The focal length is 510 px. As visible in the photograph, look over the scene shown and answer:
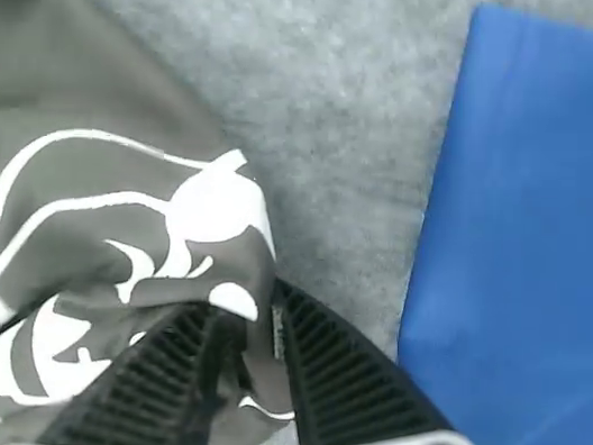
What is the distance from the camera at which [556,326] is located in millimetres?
168

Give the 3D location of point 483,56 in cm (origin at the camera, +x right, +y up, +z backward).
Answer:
(5.3, 4.7, -14.8)

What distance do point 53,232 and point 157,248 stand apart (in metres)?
0.03

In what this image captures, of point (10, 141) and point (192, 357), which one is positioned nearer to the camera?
point (192, 357)

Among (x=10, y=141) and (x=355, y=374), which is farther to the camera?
(x=10, y=141)

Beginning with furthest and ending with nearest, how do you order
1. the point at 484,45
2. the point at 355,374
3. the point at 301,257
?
the point at 301,257 → the point at 484,45 → the point at 355,374

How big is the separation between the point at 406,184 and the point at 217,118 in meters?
0.07

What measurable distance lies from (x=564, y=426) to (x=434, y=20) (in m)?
0.14

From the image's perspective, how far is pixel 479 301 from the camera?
16.7 centimetres

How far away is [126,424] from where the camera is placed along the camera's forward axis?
0.09 meters

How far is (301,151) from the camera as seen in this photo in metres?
0.17

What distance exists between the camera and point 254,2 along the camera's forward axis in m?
0.15

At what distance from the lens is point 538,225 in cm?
15.8

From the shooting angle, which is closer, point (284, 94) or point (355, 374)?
point (355, 374)

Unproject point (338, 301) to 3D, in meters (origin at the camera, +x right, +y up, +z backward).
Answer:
(0.015, -0.029, -0.185)

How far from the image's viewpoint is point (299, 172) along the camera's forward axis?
0.550ft

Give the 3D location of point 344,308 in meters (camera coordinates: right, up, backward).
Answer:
(0.017, -0.031, -0.187)

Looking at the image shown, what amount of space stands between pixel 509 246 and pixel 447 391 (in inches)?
2.17

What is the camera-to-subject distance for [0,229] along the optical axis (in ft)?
0.50

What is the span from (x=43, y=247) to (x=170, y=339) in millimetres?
70

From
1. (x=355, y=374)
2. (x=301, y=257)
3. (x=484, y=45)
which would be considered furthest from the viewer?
(x=301, y=257)

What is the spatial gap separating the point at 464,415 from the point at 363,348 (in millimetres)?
93

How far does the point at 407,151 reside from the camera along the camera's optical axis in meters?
0.17
